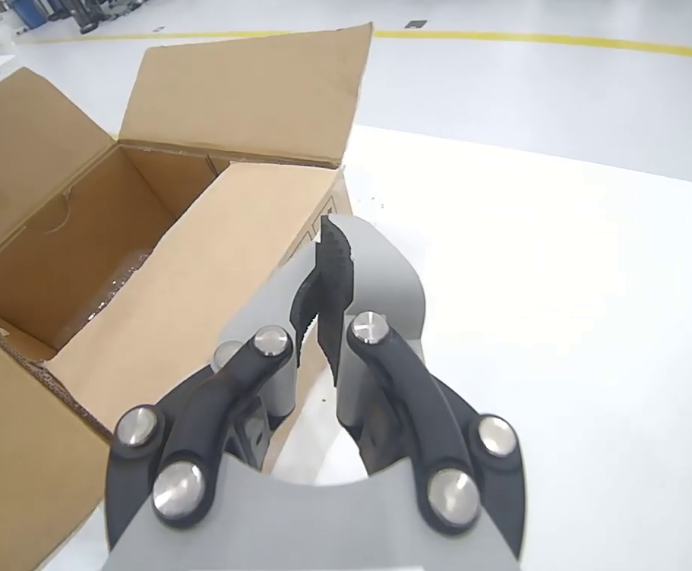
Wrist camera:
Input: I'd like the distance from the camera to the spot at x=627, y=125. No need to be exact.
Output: 131 centimetres, roughly.
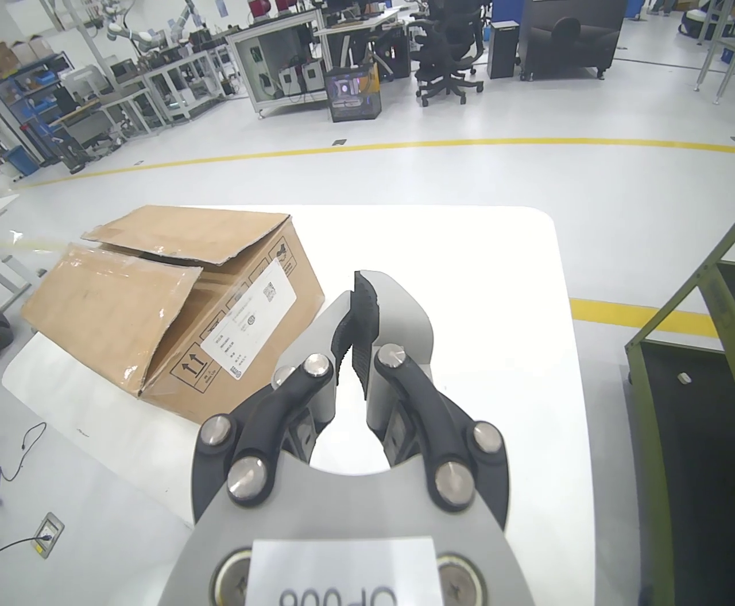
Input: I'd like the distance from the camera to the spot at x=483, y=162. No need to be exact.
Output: 179 centimetres, roughly.
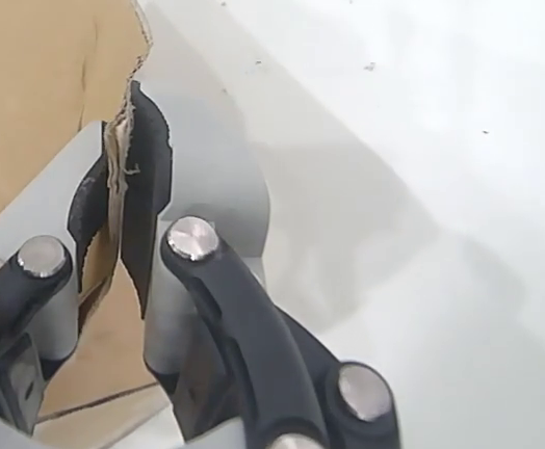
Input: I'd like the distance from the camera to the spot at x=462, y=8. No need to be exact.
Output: 20 centimetres, roughly.
